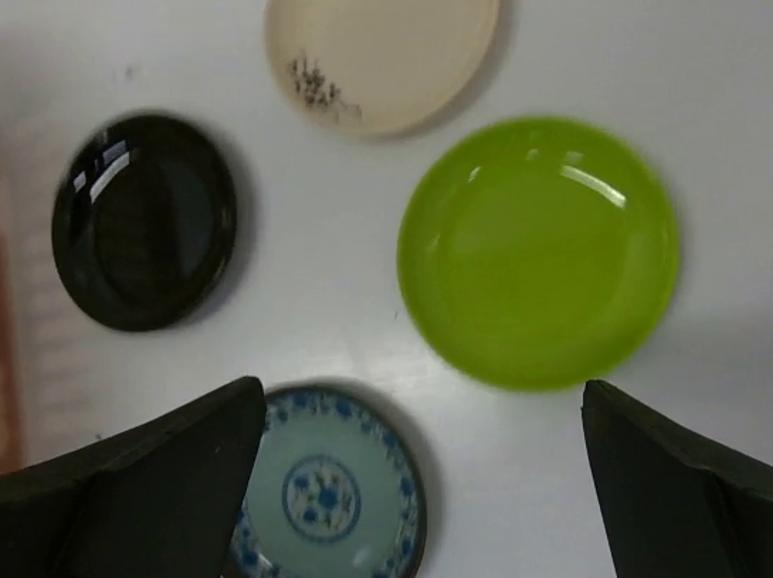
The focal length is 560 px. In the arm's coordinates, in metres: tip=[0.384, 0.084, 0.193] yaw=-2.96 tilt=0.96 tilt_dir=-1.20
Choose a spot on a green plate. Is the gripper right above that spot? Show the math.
Green plate: pixel (538, 242)
Where the gripper would land: (512, 373)
Gap right in the image ≈ 0.015 m
Gap up in the image ≈ 0.074 m
Image right, in the arm's axes = (cos(yaw), sin(yaw)) = (cos(-2.96), sin(-2.96)) = (-0.984, -0.181)
Image up, in the arm's axes = (-sin(yaw), cos(yaw)) = (0.181, -0.984)
Move = gap right * image right + gap up * image up = 0.015 * (-0.984, -0.181) + 0.074 * (0.181, -0.984) = (-0.001, -0.076) m
New position = tip + move = (0.384, 0.084) + (-0.001, -0.076) = (0.383, 0.008) m
Distance to move = sqrt((-0.001)^2 + (-0.076)^2) = 0.076 m
Lined up (within 0.02 m)? 0.076 >= 0.02, so no
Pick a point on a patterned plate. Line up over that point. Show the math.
Patterned plate: pixel (331, 533)
Where the gripper would land: (512, 373)
Gap right in the image ≈ -0.113 m
Gap up in the image ≈ -0.099 m
Image right, in the arm's axes = (cos(yaw), sin(yaw)) = (cos(-2.96), sin(-2.96)) = (-0.984, -0.181)
Image up, in the arm's axes = (-sin(yaw), cos(yaw)) = (0.181, -0.984)
Move = gap right * image right + gap up * image up = -0.113 * (-0.984, -0.181) + (-0.099) * (0.181, -0.984) = (0.093, 0.118) m
New position = tip + move = (0.384, 0.084) + (0.093, 0.118) = (0.477, 0.202) m
Distance to move = sqrt(0.093^2 + 0.118^2) = 0.150 m
Lined up before the move (within 0.02 m)? 0.150 >= 0.02, so no
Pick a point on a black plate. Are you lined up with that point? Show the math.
Black plate: pixel (143, 224)
Where the gripper would land: (512, 373)
Gap right in the image ≈ -0.252 m
Gap up in the image ≈ 0.100 m
Image right, in the arm's axes = (cos(yaw), sin(yaw)) = (cos(-2.96), sin(-2.96)) = (-0.984, -0.181)
Image up, in the arm's axes = (-sin(yaw), cos(yaw)) = (0.181, -0.984)
Move = gap right * image right + gap up * image up = -0.252 * (-0.984, -0.181) + 0.100 * (0.181, -0.984) = (0.266, -0.053) m
New position = tip + move = (0.384, 0.084) + (0.266, -0.053) = (0.650, 0.031) m
Distance to move = sqrt(0.266^2 + (-0.053)^2) = 0.271 m
Lined up (within 0.02 m)? 0.271 >= 0.02, so no
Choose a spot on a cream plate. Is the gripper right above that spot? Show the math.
Cream plate: pixel (370, 58)
Where the gripper would land: (512, 373)
Gap right in the image ≈ -0.088 m
Gap up in the image ≈ 0.197 m
Image right, in the arm's axes = (cos(yaw), sin(yaw)) = (cos(-2.96), sin(-2.96)) = (-0.984, -0.181)
Image up, in the arm's axes = (-sin(yaw), cos(yaw)) = (0.181, -0.984)
Move = gap right * image right + gap up * image up = -0.088 * (-0.984, -0.181) + 0.197 * (0.181, -0.984) = (0.122, -0.178) m
New position = tip + move = (0.384, 0.084) + (0.122, -0.178) = (0.506, -0.094) m
Distance to move = sqrt(0.122^2 + (-0.178)^2) = 0.216 m
Lined up (within 0.02 m)? 0.216 >= 0.02, so no
